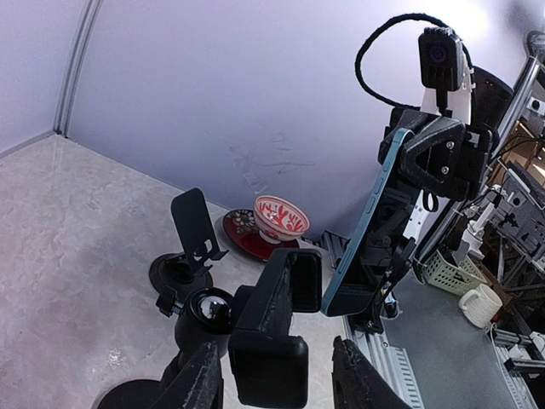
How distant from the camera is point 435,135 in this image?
0.638 feet

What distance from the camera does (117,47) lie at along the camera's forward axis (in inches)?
21.97

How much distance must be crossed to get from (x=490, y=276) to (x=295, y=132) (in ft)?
10.334

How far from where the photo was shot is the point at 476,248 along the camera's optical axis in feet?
3.828

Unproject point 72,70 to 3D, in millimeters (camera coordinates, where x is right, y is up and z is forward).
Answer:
(-476, 318, 553)

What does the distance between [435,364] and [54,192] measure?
0.753 meters

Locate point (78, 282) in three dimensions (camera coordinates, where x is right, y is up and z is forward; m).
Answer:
(-0.244, -0.097, 0.314)

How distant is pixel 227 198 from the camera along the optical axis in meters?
0.715

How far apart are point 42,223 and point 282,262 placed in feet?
1.349

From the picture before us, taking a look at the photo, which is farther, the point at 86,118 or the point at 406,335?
the point at 86,118

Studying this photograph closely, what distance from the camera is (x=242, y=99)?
615 mm

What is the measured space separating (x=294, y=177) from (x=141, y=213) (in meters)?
0.350

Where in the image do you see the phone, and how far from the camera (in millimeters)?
[364,243], 197 millimeters

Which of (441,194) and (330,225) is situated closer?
(441,194)

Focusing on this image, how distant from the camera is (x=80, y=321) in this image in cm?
27.2

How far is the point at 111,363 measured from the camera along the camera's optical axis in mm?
253

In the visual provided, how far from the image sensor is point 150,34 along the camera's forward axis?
21.64 inches

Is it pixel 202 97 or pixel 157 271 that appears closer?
pixel 157 271
